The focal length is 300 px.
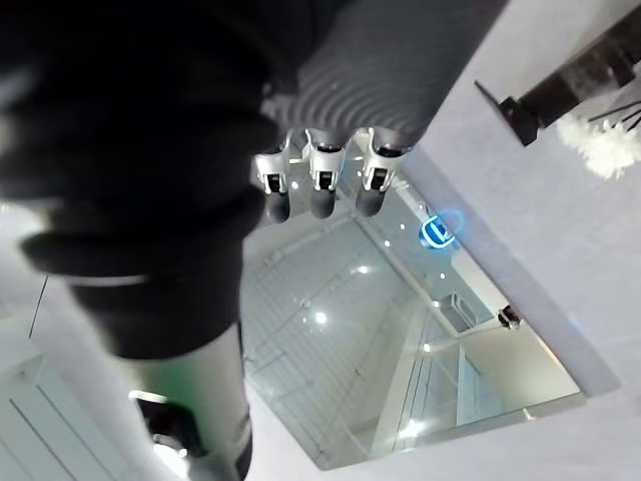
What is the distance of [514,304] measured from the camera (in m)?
0.477

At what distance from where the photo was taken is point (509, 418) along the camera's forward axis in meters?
0.541

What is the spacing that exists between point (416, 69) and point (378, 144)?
48mm

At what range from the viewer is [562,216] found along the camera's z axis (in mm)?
410

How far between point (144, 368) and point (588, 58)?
1.423ft

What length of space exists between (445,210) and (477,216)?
0.047m

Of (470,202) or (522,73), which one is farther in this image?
(470,202)

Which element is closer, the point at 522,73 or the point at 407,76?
the point at 407,76

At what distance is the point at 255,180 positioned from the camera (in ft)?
0.482

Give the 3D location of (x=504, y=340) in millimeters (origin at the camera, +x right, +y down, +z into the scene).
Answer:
(324, 152, 501)

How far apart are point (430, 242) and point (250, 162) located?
49.8 centimetres

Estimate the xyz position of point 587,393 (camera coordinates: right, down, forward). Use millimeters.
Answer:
(437, 228, 464)

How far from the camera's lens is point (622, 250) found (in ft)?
1.270

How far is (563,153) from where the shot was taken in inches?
15.16

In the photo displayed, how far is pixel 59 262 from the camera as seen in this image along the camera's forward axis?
4.4 cm

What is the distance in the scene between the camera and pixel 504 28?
37.4cm

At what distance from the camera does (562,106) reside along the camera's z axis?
1.014 ft

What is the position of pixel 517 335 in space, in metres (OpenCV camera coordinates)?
(0.338, 0.140, 0.488)

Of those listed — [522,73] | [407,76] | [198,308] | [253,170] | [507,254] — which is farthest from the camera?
[507,254]

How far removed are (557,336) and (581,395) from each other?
111mm

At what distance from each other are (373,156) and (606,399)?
1.947 ft

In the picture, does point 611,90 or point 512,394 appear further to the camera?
point 512,394

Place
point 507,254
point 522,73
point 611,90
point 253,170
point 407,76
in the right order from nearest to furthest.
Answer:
point 407,76
point 253,170
point 611,90
point 522,73
point 507,254
